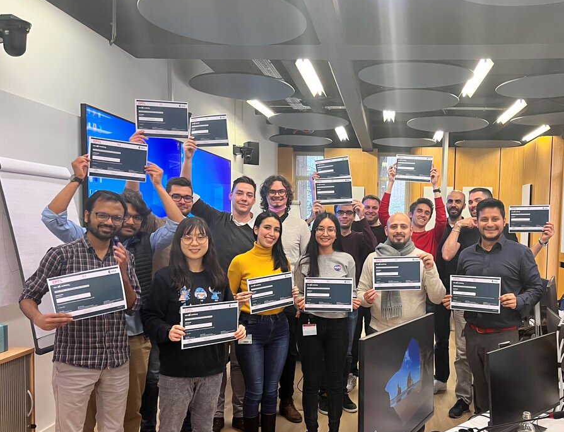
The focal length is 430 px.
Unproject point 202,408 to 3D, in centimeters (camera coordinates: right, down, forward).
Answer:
(-42, 101, 225)

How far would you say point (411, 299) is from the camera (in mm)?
2851

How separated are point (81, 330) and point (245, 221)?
52.0 inches

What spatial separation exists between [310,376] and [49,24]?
2.94m

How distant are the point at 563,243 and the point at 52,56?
723 cm

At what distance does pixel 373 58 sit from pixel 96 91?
2387 mm

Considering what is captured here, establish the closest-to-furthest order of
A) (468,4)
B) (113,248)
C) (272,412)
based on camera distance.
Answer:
1. (113,248)
2. (272,412)
3. (468,4)

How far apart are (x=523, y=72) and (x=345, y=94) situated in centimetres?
239

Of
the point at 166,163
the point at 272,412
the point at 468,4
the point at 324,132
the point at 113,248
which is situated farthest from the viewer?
the point at 324,132

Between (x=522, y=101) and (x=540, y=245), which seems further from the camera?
(x=522, y=101)

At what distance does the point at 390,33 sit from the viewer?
3.50 m

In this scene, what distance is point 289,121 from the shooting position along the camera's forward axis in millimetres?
5488

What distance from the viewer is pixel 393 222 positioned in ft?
9.33

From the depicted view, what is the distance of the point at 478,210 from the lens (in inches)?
115

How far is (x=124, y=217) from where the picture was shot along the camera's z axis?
2.18 meters

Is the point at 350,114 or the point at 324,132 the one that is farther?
the point at 324,132

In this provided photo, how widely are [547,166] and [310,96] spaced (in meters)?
4.90

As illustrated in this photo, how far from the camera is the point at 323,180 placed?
301 centimetres

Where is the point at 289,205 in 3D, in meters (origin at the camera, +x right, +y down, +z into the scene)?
(0.06, -0.08, 3.25)

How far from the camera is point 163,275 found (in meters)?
2.17

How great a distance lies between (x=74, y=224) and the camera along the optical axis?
2563mm

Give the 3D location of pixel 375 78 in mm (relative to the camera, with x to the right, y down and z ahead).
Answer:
(783, -1157, 3595)

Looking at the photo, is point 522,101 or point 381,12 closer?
point 381,12
